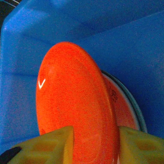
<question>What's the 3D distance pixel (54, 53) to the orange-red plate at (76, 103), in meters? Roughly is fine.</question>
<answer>Roughly 0.05 metres</answer>
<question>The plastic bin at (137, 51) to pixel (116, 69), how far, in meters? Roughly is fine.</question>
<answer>Roughly 0.03 metres</answer>
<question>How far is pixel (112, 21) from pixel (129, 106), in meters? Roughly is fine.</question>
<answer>Roughly 0.10 metres</answer>
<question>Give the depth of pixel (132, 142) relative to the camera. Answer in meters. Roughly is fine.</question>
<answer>Roughly 0.06 metres</answer>
